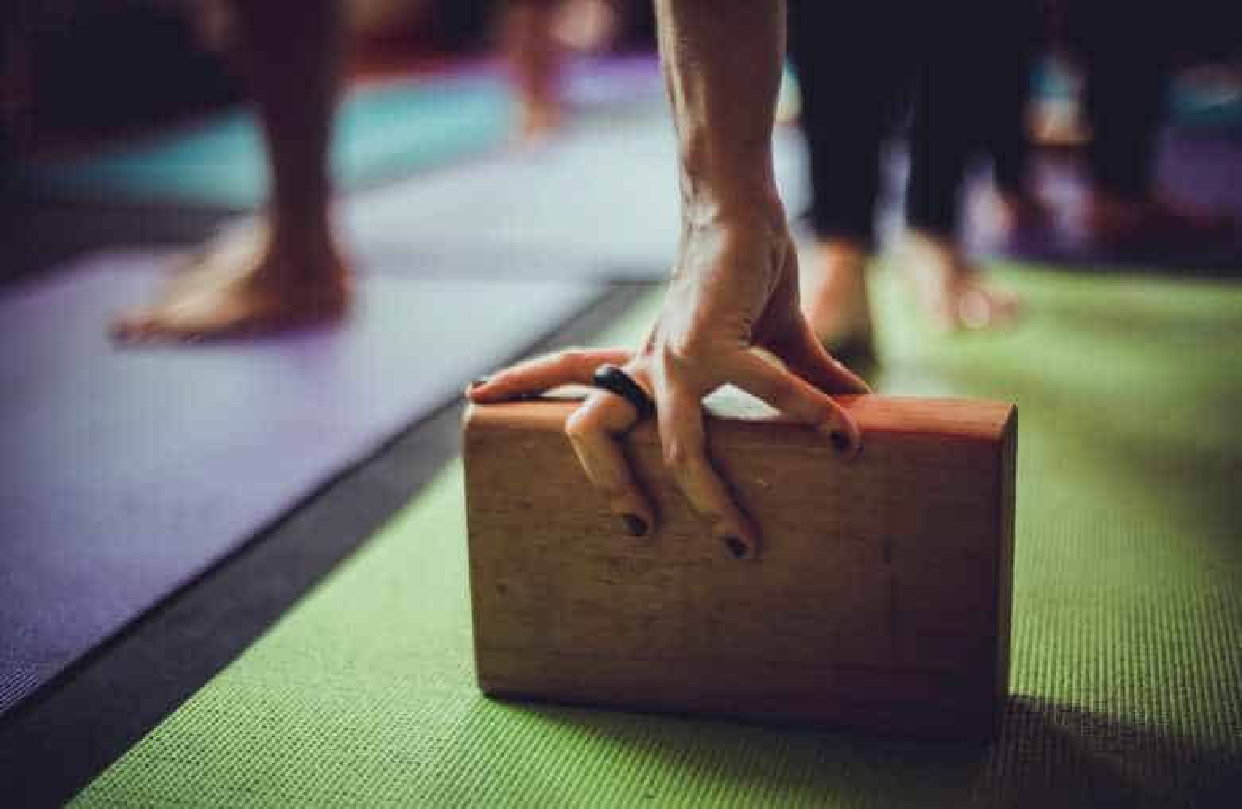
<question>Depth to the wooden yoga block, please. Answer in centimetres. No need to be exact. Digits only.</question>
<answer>82</answer>
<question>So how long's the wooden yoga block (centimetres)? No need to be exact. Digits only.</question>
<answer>22</answer>
